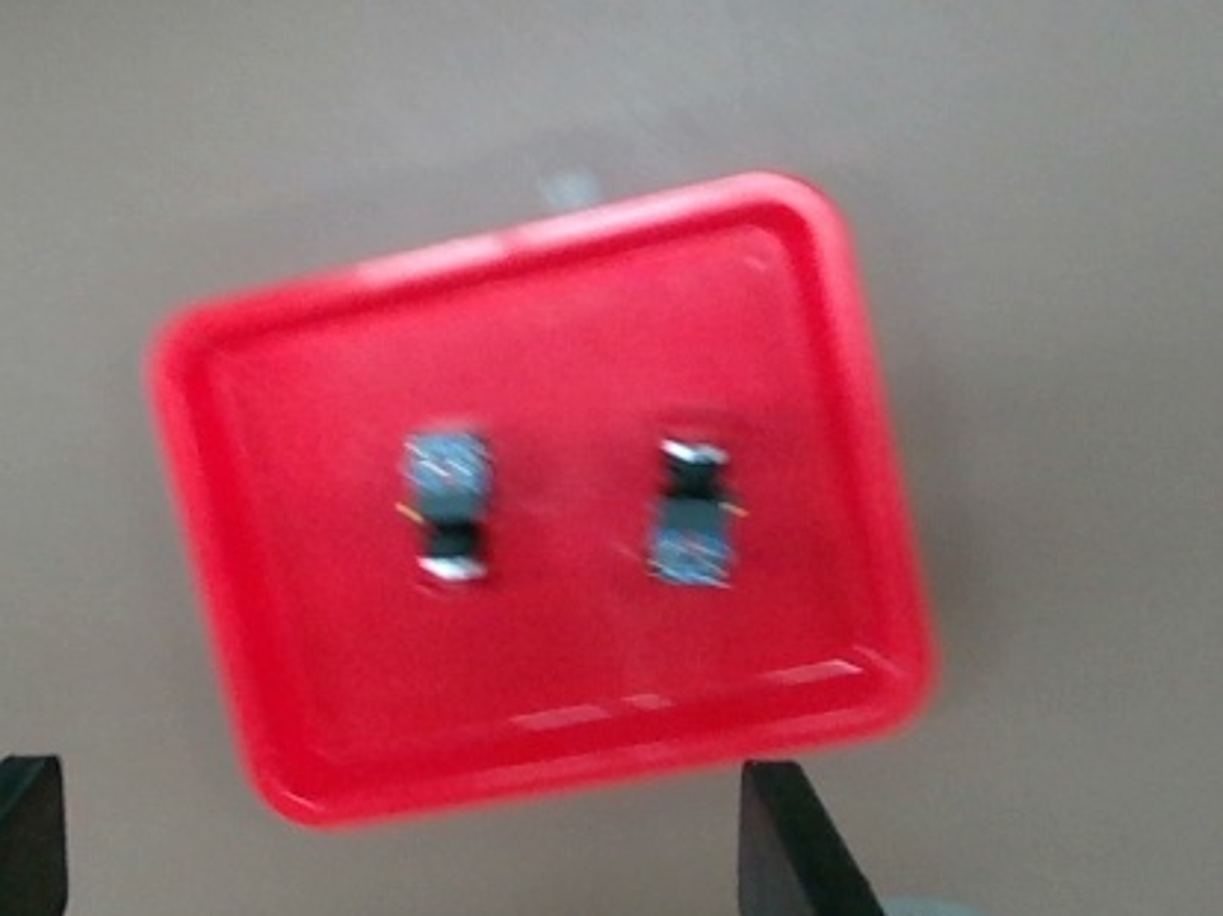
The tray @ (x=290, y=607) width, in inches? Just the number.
13.4

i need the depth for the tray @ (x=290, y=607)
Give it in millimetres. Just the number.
592

